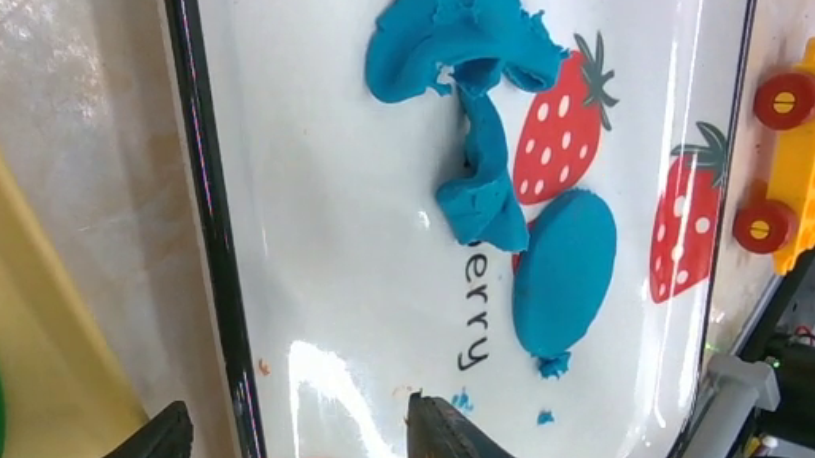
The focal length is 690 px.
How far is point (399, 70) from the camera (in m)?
0.17
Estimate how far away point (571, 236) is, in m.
0.25
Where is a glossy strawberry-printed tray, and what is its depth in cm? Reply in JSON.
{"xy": [364, 306], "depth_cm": 19.4}
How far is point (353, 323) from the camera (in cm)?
19.3
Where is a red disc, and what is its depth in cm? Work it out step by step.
Location: (790, 94)
Edge pixels: (788, 72), (788, 128)
Size in the image = 128 − 72 = 56 px
Real size ≈ 2.6 cm
Distance = focal length × real size / size in the image = 690 × 2.6 / 56 = 32.0 cm
